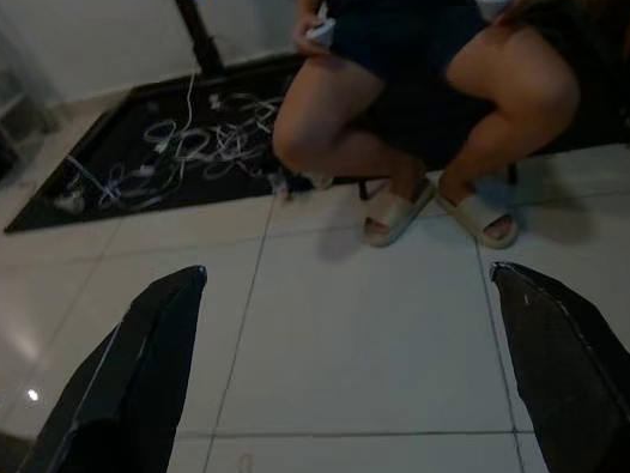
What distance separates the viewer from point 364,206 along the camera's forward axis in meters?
1.335

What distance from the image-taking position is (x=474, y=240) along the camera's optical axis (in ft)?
3.763

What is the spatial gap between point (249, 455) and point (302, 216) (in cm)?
64.7

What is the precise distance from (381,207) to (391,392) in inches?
18.48

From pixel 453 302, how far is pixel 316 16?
0.660 meters

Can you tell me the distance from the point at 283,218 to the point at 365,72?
20.27 inches

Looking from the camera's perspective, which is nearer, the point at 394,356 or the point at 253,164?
the point at 394,356

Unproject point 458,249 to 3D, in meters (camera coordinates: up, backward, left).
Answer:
(-0.029, -1.140, -0.331)

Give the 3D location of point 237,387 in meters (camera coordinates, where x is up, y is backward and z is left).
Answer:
(-0.311, -1.034, 0.160)

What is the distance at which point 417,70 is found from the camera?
1.053 metres

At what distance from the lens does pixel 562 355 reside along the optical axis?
84 millimetres

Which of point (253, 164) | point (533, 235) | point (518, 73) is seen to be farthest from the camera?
point (253, 164)

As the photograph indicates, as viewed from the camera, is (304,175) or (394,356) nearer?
(394,356)

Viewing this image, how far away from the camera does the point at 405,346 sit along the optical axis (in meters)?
0.994

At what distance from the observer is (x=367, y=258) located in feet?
3.931

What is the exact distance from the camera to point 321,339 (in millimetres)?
1062

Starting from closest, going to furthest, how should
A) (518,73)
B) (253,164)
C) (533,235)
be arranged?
1. (518,73)
2. (533,235)
3. (253,164)

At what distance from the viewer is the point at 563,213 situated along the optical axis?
3.740 feet

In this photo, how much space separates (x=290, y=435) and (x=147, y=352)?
92.3 centimetres

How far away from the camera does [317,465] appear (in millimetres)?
883

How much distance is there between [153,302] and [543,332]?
0.071 m

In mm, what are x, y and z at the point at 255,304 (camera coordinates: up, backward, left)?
(-161, -1183, 142)

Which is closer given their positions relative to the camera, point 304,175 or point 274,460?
point 274,460
